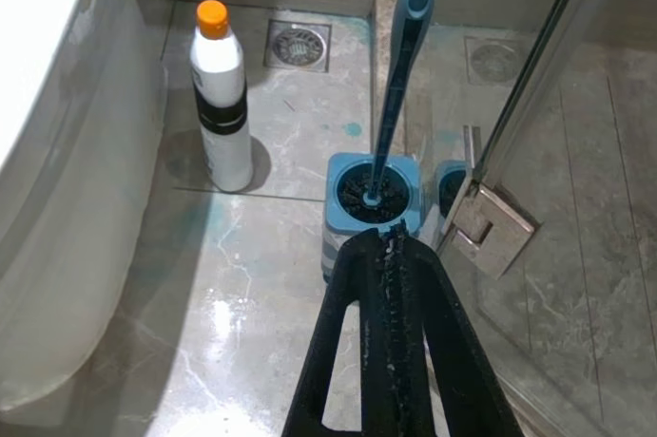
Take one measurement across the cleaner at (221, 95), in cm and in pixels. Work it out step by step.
Physical span ≈ 5.6 cm
Endpoints: (196, 98), (245, 93)
Span in the image = √((245 − 196)² + (98 − 93)²) = 49 px
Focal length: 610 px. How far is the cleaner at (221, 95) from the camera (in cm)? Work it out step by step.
Depth = focal length × physical span ÷ span in the image = 610 × 5.6 ÷ 49 = 69.7 cm
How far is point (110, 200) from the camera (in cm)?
72.2
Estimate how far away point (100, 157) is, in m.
0.680
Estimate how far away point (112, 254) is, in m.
0.736
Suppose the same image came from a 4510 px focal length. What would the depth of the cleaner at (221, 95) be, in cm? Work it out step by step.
Depth = focal length × physical span ÷ span in the image = 4510 × 5.6 ÷ 49 = 515.4 cm
